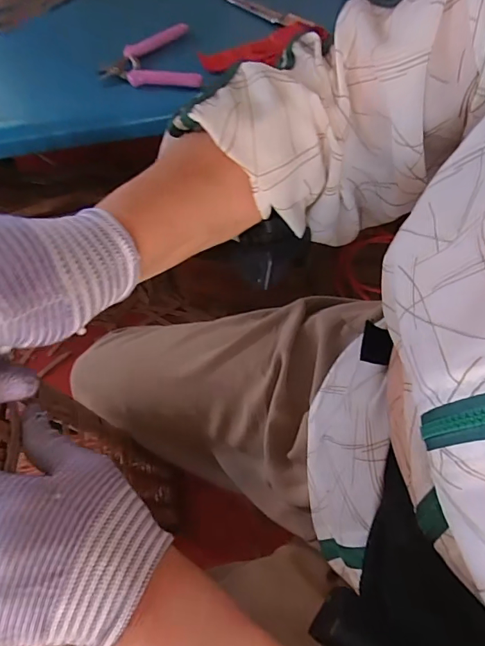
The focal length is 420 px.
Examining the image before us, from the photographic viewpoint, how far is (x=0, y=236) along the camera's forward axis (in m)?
0.161

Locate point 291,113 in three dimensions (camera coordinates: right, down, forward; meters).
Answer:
(0.029, -0.125, 0.256)

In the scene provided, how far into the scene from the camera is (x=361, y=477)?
1.035 ft

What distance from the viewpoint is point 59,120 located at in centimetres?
55.5

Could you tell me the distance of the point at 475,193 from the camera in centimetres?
21.0

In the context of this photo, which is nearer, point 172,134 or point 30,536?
point 30,536

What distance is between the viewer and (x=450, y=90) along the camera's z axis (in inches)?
9.47

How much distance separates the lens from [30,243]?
167 mm

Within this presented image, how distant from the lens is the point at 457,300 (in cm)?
18.6

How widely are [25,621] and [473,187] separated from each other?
30.1cm

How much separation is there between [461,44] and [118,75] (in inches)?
19.01

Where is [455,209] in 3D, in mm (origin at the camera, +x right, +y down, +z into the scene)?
(107, -57, 219)

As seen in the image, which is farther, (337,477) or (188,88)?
(188,88)

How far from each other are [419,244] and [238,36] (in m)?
0.599

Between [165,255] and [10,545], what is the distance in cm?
16.6

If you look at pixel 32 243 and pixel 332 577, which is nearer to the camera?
pixel 32 243

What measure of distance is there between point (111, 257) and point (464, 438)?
171 millimetres

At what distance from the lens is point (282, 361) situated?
1.470ft

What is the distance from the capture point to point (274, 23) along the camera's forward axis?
1.989 ft

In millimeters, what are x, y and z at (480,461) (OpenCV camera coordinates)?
(90, 53, 164)

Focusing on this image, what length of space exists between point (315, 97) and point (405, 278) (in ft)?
0.416

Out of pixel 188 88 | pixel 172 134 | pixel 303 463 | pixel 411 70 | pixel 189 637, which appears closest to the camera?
pixel 189 637

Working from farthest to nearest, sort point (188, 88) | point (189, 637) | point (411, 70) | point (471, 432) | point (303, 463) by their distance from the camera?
point (188, 88), point (303, 463), point (411, 70), point (189, 637), point (471, 432)
